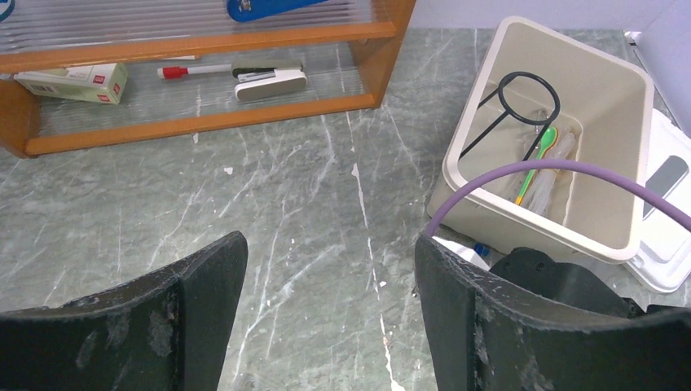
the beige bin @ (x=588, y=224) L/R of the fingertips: Right.
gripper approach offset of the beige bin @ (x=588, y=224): 16.6 cm.
